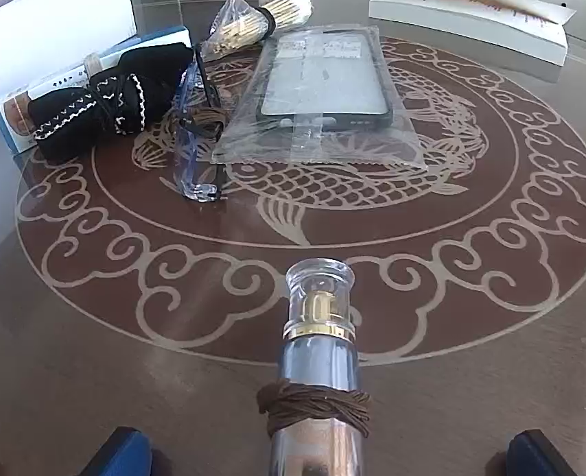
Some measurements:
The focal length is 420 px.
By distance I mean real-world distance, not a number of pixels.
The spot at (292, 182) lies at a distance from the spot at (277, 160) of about 1.3 cm.
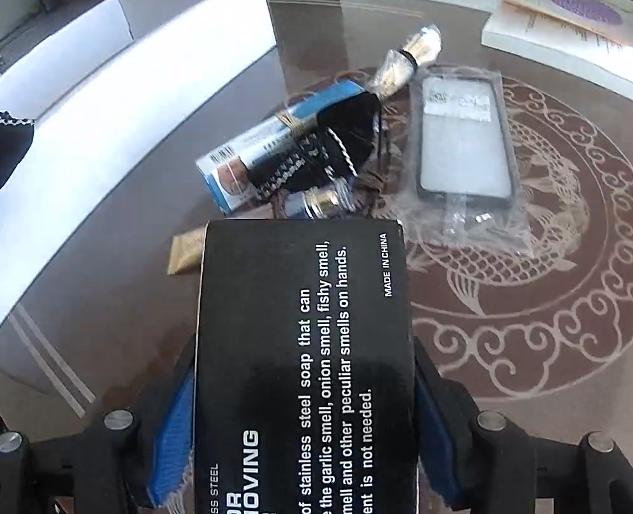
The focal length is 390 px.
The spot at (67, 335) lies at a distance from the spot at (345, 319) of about 24.8 cm.
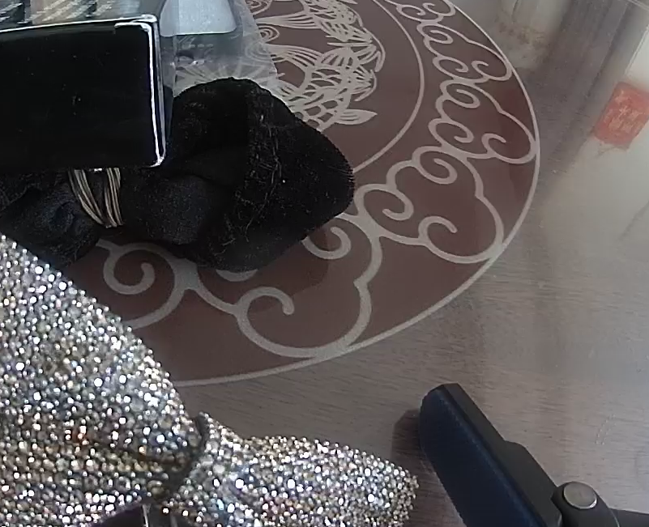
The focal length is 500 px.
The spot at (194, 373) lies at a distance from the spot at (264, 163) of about 5.3 cm.
